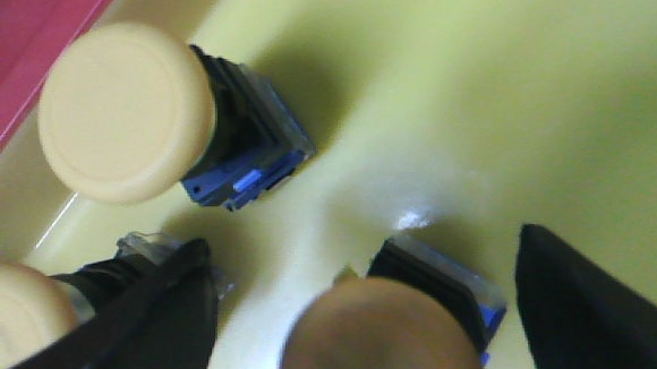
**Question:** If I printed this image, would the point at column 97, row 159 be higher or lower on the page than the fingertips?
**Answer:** higher

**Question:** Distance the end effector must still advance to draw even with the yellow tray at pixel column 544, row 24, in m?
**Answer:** 0.075 metres

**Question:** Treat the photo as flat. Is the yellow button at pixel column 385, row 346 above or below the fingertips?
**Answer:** below

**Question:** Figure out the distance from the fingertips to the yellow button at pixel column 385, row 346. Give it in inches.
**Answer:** 0.9 inches

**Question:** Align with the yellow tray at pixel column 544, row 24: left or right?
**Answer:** right

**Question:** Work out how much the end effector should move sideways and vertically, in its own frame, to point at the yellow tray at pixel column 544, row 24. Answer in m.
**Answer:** right by 0.054 metres; up by 0.039 metres

